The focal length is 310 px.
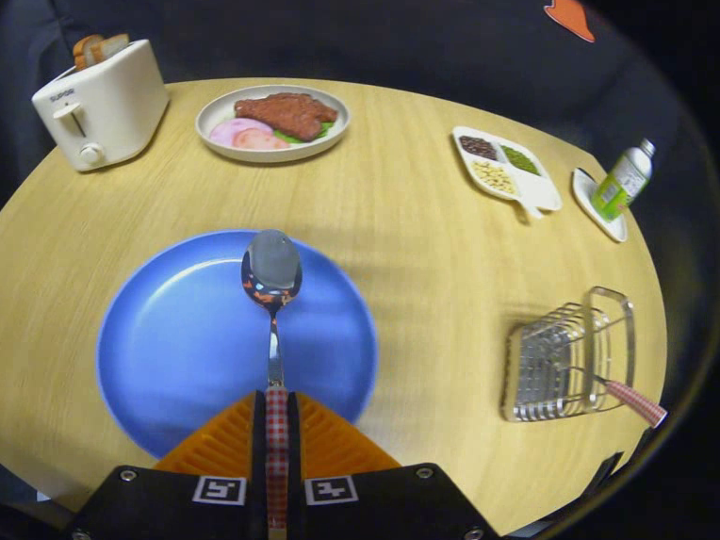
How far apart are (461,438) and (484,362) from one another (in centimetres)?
7.6

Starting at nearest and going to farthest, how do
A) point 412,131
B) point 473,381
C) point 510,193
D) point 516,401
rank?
point 516,401 < point 473,381 < point 510,193 < point 412,131

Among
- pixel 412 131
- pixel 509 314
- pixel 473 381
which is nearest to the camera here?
pixel 473 381

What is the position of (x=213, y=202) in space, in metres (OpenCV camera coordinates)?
(-0.149, -0.083, 0.287)

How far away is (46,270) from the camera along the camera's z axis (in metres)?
0.204

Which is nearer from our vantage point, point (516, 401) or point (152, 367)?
point (152, 367)

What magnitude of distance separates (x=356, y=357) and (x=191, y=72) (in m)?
0.828

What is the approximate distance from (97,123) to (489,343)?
495 millimetres

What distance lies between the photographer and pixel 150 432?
150mm

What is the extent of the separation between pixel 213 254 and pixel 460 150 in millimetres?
347

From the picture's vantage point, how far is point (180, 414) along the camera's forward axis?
0.559ft

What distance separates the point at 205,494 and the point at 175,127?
0.497 metres

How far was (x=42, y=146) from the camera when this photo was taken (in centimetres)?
43.1

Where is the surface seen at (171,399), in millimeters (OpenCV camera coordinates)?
(-130, 110, 175)

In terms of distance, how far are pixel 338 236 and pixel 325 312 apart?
9.2 centimetres

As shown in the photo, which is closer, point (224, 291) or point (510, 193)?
point (224, 291)

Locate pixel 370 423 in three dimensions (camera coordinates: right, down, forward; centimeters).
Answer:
(1.5, 12.7, 20.2)

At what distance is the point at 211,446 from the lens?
3.21 inches

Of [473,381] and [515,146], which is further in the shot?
[515,146]

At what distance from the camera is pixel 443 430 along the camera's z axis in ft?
0.676

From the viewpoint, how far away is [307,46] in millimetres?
498

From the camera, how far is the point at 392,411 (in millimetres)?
209

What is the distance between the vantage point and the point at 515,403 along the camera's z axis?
204 millimetres
